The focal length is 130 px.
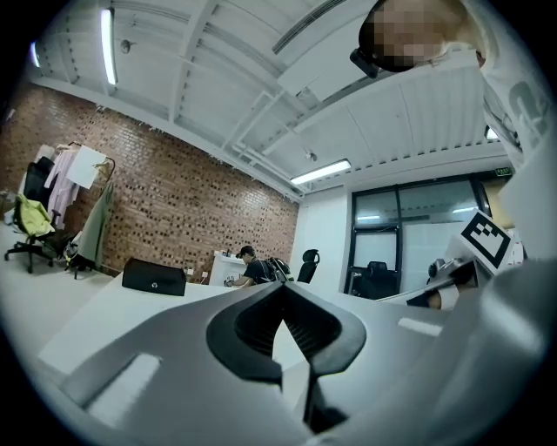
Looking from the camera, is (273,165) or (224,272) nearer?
(224,272)

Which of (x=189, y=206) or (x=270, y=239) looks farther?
(x=270, y=239)

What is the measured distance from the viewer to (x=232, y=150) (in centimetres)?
235.2

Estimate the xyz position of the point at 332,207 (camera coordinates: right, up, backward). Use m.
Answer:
(1.145, 0.258, -2.795)

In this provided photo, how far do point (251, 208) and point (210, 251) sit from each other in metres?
1.12

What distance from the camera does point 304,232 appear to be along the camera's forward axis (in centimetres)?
315.2

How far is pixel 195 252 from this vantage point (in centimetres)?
186.3

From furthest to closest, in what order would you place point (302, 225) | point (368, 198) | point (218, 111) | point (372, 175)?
1. point (302, 225)
2. point (368, 198)
3. point (372, 175)
4. point (218, 111)

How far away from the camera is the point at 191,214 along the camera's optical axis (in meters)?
1.86

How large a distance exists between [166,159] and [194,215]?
103.9cm

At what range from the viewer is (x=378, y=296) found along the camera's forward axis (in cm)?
119.8

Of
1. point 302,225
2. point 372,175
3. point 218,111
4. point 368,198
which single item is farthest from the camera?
point 302,225

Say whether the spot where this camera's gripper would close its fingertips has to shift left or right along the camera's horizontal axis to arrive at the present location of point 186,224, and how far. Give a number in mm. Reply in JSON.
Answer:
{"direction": "left", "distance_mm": 1482}

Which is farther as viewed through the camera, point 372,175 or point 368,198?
point 368,198

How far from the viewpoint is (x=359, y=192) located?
2.67 m

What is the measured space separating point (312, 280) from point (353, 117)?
9.610 ft

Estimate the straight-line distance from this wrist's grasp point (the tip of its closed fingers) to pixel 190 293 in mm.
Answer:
588

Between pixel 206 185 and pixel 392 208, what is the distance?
11.320 feet

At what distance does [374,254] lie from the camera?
2106 millimetres

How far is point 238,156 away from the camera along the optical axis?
7.999 ft

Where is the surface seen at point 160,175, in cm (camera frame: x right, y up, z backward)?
(-185.3, 67.9, -155.7)

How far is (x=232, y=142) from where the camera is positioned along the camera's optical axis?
7.295ft

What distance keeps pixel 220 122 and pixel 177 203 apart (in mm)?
1547

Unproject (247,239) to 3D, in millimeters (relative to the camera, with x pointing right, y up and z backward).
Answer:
(-640, -403, -2501)

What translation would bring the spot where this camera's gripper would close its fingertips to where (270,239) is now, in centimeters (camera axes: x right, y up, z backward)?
(-23.2, -40.1, -274.6)

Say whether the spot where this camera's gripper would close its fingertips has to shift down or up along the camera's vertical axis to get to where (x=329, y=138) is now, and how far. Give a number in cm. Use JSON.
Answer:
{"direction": "up", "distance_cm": 135.2}

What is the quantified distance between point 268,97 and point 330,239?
264.5cm
